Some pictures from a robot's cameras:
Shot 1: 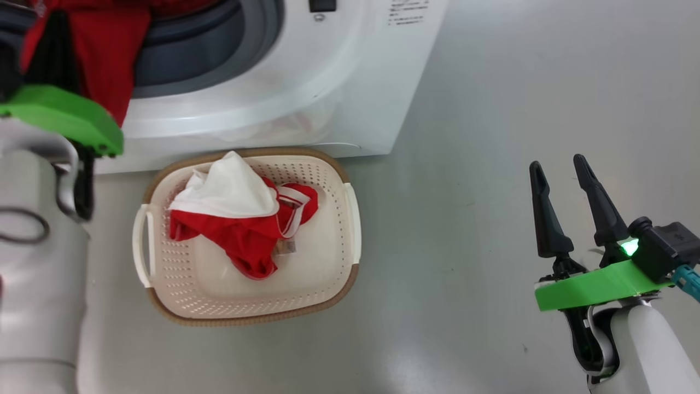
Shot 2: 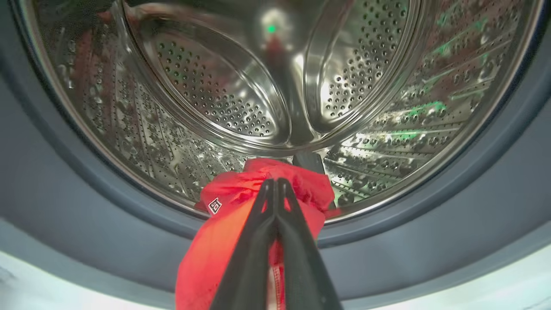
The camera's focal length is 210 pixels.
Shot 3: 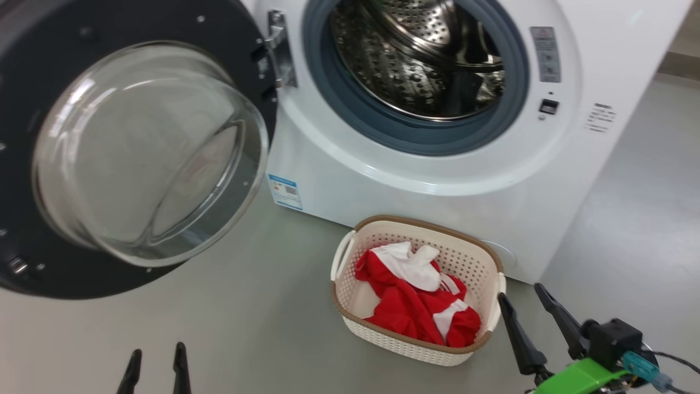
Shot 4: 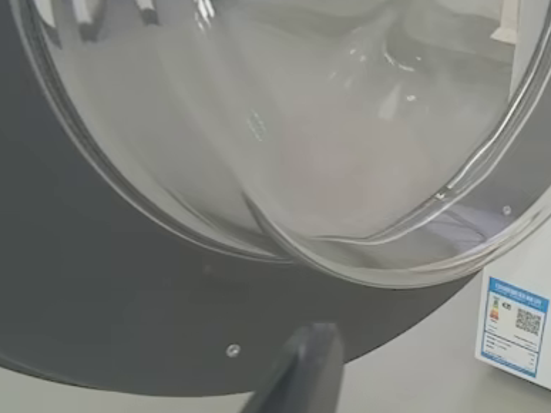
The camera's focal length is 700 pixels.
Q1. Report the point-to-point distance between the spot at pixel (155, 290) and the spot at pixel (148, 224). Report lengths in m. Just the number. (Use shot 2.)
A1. 0.057

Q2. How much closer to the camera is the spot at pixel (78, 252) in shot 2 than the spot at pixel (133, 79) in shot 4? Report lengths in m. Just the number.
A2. 0.154

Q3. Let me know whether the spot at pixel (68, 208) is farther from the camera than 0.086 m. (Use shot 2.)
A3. yes

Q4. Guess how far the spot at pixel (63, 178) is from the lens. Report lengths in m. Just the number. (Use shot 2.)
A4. 0.141

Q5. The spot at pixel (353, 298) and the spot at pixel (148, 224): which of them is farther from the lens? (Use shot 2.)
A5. spot at pixel (148, 224)

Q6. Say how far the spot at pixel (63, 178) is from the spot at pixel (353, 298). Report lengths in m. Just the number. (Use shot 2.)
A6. 0.233

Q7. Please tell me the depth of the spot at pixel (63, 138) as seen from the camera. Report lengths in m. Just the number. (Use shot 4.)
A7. 0.294

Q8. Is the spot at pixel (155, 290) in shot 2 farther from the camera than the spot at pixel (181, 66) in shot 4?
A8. no

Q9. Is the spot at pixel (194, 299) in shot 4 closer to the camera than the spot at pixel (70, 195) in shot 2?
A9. no

